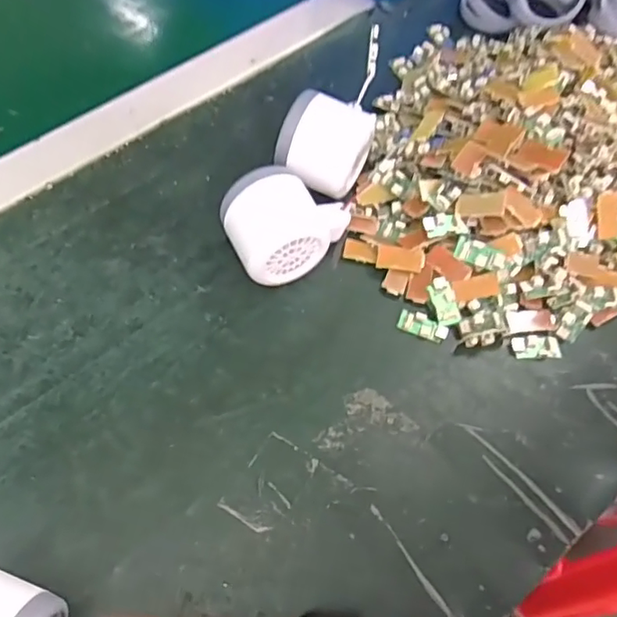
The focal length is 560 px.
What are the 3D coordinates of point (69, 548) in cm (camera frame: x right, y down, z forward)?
(-12.9, 13.0, 28.0)

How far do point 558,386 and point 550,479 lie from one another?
6.2 centimetres

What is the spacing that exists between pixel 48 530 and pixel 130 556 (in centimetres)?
4.8

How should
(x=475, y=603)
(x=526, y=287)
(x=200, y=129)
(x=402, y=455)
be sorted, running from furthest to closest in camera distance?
1. (x=200, y=129)
2. (x=526, y=287)
3. (x=402, y=455)
4. (x=475, y=603)

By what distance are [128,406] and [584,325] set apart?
0.302m

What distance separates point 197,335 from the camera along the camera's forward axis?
0.363 meters

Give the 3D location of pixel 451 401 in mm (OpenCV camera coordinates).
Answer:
(88, 59, 361)

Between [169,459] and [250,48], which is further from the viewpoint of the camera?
[250,48]

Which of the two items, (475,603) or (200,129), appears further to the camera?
(200,129)

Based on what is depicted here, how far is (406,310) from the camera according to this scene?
39.2 centimetres

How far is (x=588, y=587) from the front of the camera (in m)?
0.814

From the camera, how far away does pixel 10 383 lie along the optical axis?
32.8cm

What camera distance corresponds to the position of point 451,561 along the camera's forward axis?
307 mm

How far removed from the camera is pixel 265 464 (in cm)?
32.4

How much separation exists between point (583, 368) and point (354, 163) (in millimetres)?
204

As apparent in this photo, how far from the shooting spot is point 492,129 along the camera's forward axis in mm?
428

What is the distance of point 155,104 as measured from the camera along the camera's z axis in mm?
460

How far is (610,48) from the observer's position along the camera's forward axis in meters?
0.536

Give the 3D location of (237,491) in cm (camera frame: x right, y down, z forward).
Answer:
(-4.1, 10.6, 31.3)

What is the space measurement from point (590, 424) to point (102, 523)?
0.983 ft

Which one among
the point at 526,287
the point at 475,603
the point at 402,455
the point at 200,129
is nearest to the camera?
the point at 475,603

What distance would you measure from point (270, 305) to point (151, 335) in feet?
0.270
